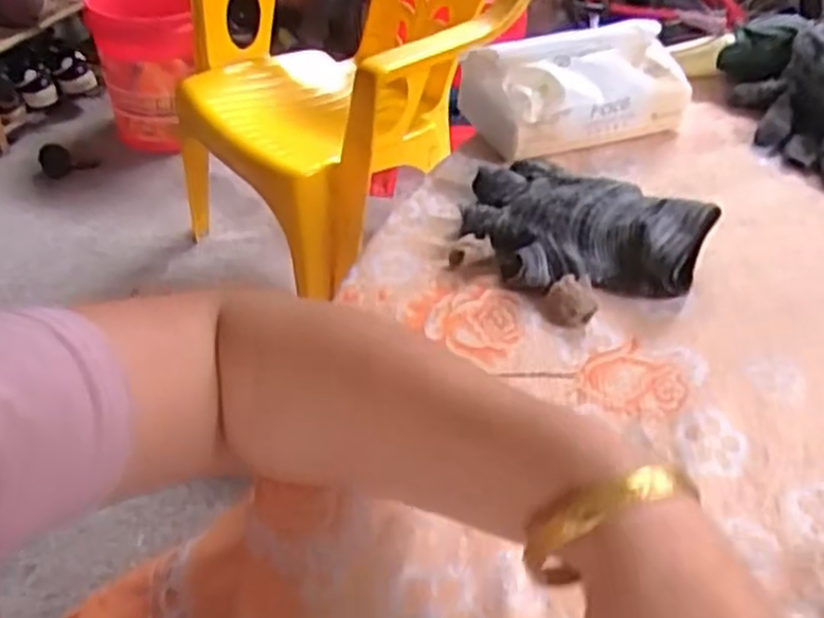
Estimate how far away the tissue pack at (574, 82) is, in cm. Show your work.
Endpoints: (459, 110), (682, 69)
Physical size ≈ 16.3 cm
Size in the image = √((682 − 459)² + (110 − 69)²) = 227 px
Focal length ≈ 770 px
Distance = focal length × physical size ÷ size in the image = 770 × 16.3 ÷ 227 = 55.3 cm
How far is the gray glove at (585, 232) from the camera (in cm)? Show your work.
Endpoints: (460, 217), (694, 275)
Physical size ≈ 14.1 cm
Size in the image = √((694 − 460)² + (275 − 217)²) = 241 px
Distance = focal length × physical size ÷ size in the image = 770 × 14.1 ÷ 241 = 45.0 cm
